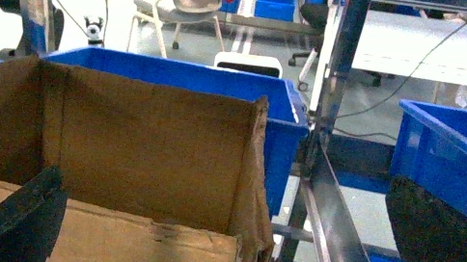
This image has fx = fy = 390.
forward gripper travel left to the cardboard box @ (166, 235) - 5.0 cm
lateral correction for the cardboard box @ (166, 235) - left
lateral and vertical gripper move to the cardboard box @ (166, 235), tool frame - left by 2.1 cm, down by 8.2 cm
